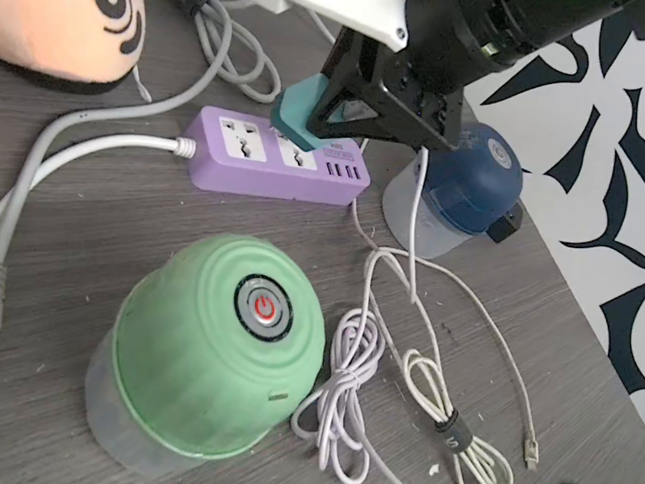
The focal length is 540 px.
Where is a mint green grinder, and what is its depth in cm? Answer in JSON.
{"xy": [206, 360], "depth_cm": 20.6}
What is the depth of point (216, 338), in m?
0.209
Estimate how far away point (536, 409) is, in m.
0.525
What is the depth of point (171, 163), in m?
0.387
